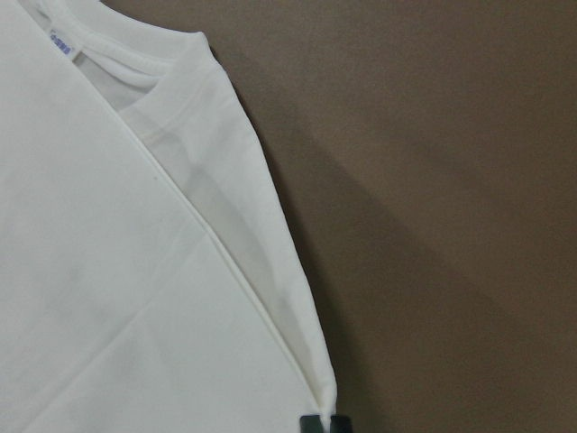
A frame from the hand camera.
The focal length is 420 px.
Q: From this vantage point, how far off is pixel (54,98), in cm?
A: Roughly 25.7 cm from the viewpoint.
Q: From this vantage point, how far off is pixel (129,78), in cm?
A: Roughly 24.2 cm from the viewpoint.
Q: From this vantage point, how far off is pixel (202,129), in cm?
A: Roughly 22.7 cm from the viewpoint.
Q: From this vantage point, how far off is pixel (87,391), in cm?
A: Roughly 23.7 cm from the viewpoint.
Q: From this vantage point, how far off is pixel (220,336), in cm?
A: Roughly 20.7 cm from the viewpoint.
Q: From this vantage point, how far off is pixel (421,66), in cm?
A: Roughly 20.0 cm from the viewpoint.
